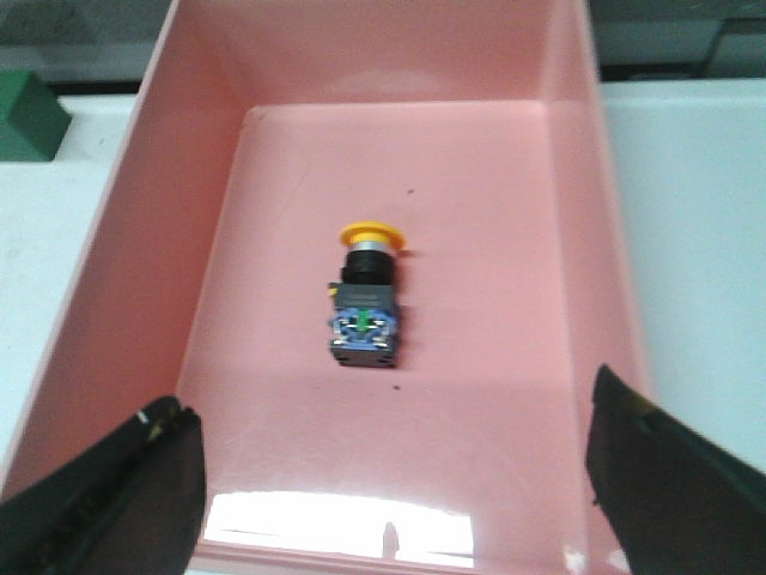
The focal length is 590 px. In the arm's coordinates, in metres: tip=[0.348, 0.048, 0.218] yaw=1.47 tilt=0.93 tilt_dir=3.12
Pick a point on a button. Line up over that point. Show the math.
Button: at (365, 302)
Spot straight below the gripper: (444, 562)
Error right in the image ≈ -0.032 m
Error up in the image ≈ 0.123 m
Image right, in the arm's axes = (cos(yaw), sin(yaw)) = (cos(1.47), sin(1.47)) = (0.101, 0.995)
Image up, in the arm's axes = (-sin(yaw), cos(yaw)) = (-0.995, 0.101)
Move = error right × image right + error up × image up = -0.032 × (0.101, 0.995) + 0.123 × (-0.995, 0.101) = (-0.126, -0.019) m
Target = tip + move = (0.348, 0.048) + (-0.126, -0.019) = (0.222, 0.029) m
Distance to move = √((-0.126)² + (-0.019)²) = 0.127 m
Lined up before moving (within 0.02 m)? 0.127 ≥ 0.02, so no
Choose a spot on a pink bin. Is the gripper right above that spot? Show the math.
Pink bin: at (575, 216)
Spot straight below the gripper: (444, 562)
Error right in the image ≈ 0.083 m
Error up in the image ≈ 0.159 m
Image right, in the arm's axes = (cos(yaw), sin(yaw)) = (cos(1.47), sin(1.47)) = (0.101, 0.995)
Image up, in the arm's axes = (-sin(yaw), cos(yaw)) = (-0.995, 0.101)
Move = error right × image right + error up × image up = 0.083 × (0.101, 0.995) + 0.159 × (-0.995, 0.101) = (-0.150, 0.099) m
Target = tip + move = (0.348, 0.048) + (-0.150, 0.099) = (0.198, 0.147) m
Distance to move = √((-0.150)² + 0.099²) = 0.180 m
Lined up (within 0.02 m)? 0.180 ≥ 0.02, so no
